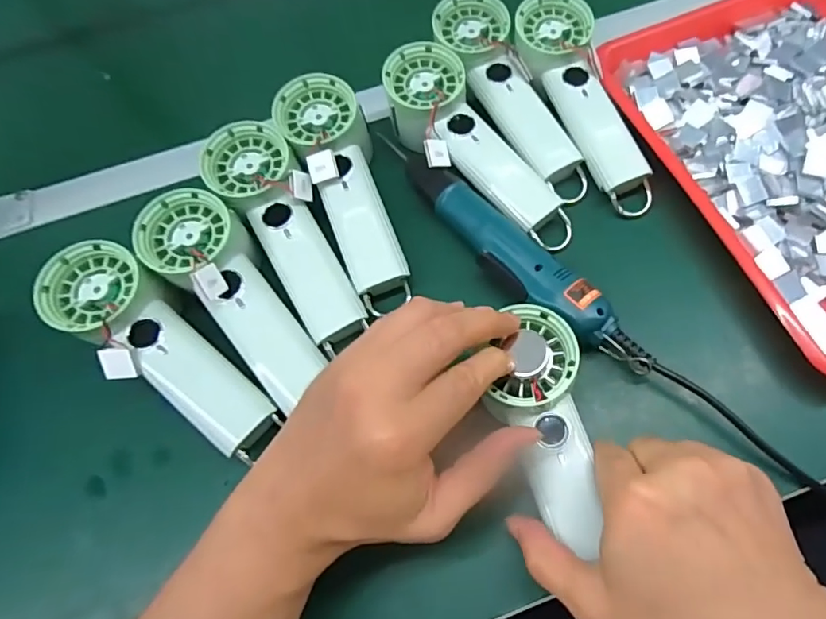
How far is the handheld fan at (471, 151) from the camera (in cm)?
41.8
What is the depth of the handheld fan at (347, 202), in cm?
40.6
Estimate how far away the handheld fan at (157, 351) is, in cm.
34.5
